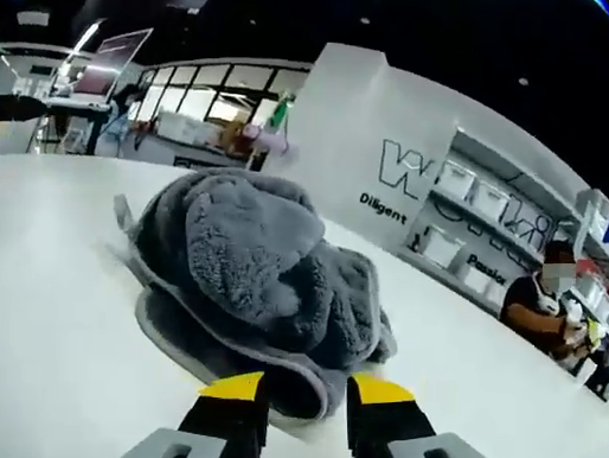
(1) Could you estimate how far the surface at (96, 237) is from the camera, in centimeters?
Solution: 18 centimeters
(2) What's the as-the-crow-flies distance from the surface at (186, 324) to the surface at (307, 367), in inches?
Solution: 3 inches
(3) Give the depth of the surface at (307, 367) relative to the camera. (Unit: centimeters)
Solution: 12 centimeters
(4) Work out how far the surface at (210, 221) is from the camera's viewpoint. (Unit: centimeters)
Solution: 13 centimeters
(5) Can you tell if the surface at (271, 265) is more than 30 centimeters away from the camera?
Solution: No
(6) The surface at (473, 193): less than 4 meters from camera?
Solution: Yes
